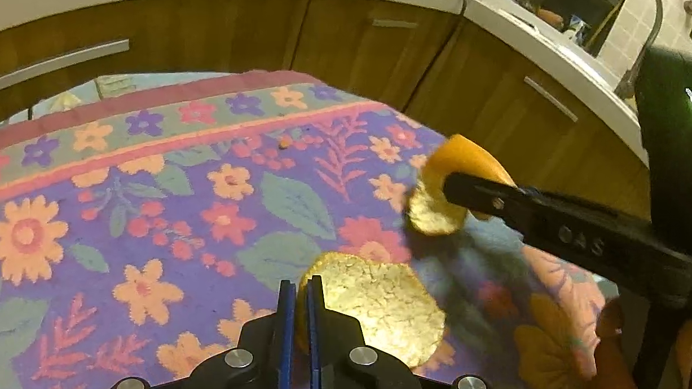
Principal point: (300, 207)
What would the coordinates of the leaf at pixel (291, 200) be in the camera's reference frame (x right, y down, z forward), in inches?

[-0.3, -0.1, 7.9]

